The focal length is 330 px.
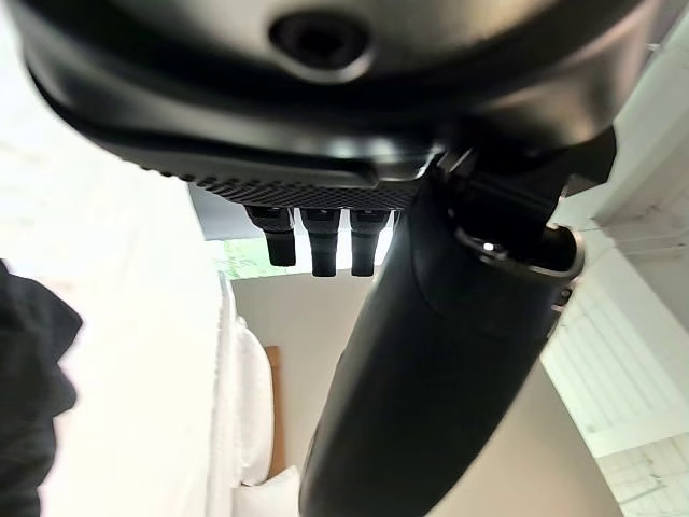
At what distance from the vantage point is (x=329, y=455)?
8.9cm

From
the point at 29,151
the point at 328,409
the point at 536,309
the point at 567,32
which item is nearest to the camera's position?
the point at 567,32

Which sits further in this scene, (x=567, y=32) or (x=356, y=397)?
(x=356, y=397)

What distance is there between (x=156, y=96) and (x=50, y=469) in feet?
0.995

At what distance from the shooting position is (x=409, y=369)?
70 mm

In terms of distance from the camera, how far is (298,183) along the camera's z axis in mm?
71

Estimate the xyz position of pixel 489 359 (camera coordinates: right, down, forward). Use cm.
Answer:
(2.6, 1.8, 6.5)

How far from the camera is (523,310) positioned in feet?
0.198

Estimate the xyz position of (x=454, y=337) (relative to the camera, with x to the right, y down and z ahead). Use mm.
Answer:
(19, 13, 65)

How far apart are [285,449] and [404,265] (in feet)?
3.732

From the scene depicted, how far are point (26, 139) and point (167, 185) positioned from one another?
1.322ft

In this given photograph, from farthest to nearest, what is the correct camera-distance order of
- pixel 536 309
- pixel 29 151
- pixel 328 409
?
pixel 29 151, pixel 328 409, pixel 536 309

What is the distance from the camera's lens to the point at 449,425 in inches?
2.87

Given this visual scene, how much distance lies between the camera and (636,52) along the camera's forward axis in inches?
1.70

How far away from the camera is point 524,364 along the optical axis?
0.066 m

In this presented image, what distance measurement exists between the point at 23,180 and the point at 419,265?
0.415 meters

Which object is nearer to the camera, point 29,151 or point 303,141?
point 303,141

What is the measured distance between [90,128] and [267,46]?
0.110 feet

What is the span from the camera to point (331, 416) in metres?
0.089

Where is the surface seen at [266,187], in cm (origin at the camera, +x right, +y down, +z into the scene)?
(-2.1, -1.9, 7.4)

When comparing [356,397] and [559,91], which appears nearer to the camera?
[559,91]

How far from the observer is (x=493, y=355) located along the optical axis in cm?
6.5

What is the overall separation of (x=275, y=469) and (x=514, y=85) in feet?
3.860
